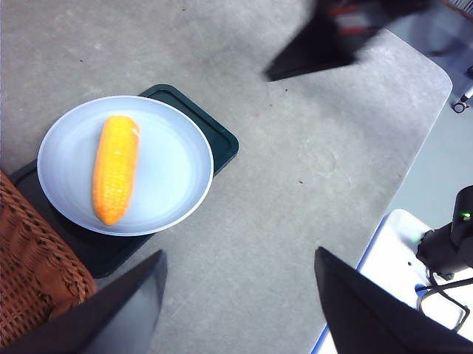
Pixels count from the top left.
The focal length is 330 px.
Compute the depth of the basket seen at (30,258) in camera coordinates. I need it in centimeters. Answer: About 32.4 cm from the camera.
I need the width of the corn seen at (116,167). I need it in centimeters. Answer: It measures about 4.6 cm.
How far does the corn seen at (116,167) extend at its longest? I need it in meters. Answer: My estimate is 0.139 m.
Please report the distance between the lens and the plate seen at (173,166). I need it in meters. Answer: I'd say 0.453 m.
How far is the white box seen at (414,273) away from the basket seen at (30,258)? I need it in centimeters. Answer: approx 47.3 cm
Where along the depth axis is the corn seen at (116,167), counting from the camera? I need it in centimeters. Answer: 38.7 cm, roughly.
